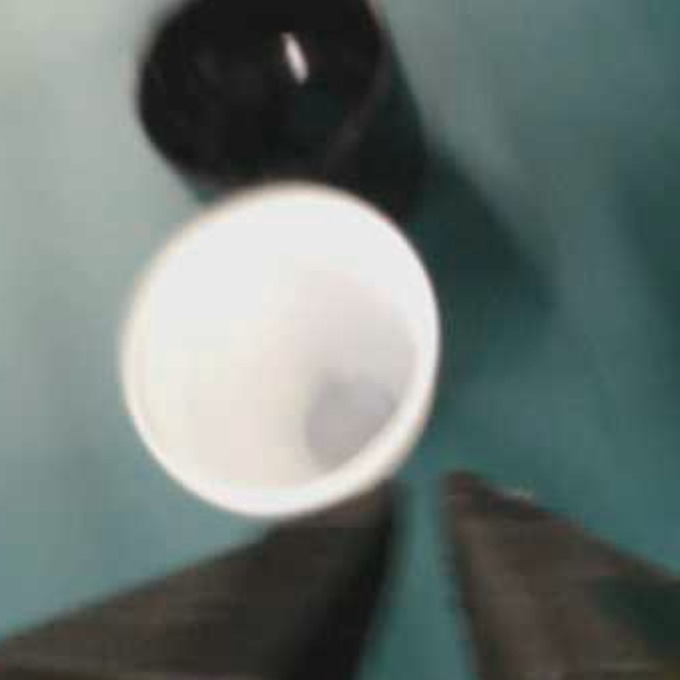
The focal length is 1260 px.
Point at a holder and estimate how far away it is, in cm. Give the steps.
Position in the image: (273, 87)
Opposite edges: (140, 68), (411, 99)
Span in the image = √((411 − 140)² + (99 − 68)²) = 273 px
Real span ≈ 7.5 cm
Distance = focal length × real span / span in the image = 1260 × 7.5 / 273 = 34.6 cm
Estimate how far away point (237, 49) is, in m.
0.360
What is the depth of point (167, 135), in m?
0.341
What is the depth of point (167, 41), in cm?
34.4
